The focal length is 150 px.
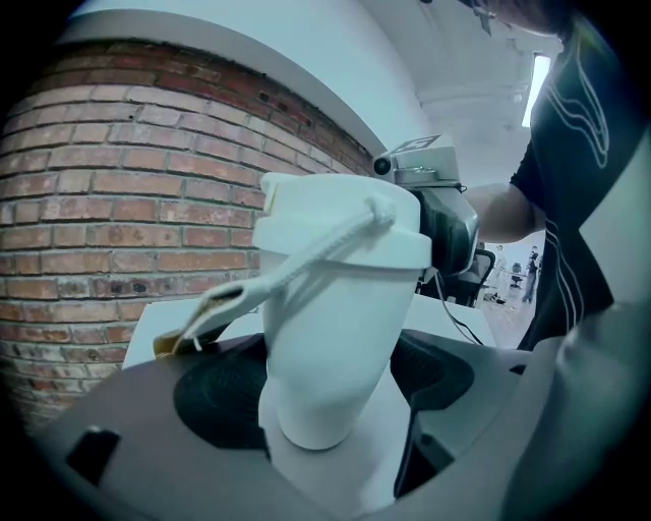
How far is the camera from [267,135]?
14.79 inches

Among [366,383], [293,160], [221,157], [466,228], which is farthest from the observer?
[293,160]

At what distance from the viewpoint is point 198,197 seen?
293mm

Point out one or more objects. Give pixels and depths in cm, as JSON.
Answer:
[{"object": "bottle", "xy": [335, 335], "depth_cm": 5.2}]

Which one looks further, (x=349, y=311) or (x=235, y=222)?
(x=235, y=222)

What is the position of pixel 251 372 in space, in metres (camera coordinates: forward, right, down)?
(0.060, -0.036, 0.055)

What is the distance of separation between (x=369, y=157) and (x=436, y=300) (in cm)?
80.5

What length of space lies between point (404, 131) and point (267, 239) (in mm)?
1261

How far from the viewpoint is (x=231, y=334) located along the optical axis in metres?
0.227

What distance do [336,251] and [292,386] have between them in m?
0.070

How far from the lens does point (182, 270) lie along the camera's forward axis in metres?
0.291

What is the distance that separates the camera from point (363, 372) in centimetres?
6.0

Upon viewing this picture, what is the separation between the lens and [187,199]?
275 millimetres

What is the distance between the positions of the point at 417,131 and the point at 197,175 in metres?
1.656

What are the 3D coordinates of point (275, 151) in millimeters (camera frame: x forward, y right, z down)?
(407, -159, -339)

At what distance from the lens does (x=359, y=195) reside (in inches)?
1.80

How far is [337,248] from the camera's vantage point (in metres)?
0.044

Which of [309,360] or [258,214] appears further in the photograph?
[258,214]
